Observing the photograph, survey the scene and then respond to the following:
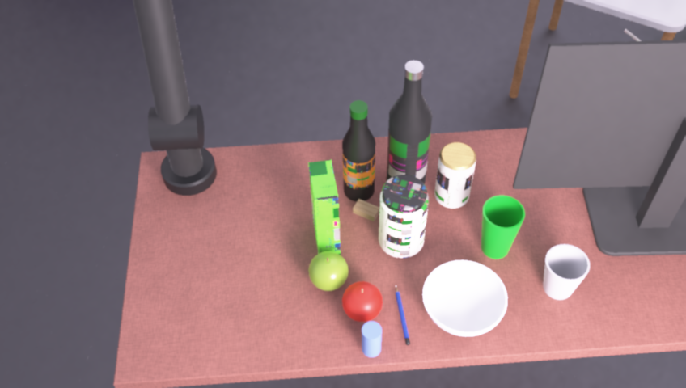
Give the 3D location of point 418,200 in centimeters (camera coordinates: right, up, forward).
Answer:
(12.6, -1.0, 128.2)

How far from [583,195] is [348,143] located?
47.2 centimetres

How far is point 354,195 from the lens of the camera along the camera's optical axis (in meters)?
1.453

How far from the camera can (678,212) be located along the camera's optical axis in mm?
1427

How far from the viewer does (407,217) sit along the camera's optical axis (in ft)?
4.212

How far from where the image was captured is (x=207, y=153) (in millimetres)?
1502

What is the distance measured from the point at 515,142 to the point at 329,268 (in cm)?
50.2

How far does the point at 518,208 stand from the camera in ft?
4.349

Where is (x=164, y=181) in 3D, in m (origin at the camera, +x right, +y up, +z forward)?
(-0.344, 0.024, 1.479)

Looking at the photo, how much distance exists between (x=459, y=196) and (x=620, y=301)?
33.4cm

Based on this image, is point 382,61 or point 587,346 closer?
point 587,346

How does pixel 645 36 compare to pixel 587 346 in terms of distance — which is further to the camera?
pixel 645 36

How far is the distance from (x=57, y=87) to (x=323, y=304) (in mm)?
1665

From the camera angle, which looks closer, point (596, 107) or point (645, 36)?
point (596, 107)

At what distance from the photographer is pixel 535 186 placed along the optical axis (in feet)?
4.414

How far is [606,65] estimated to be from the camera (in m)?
1.118

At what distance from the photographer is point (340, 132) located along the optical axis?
245.0cm
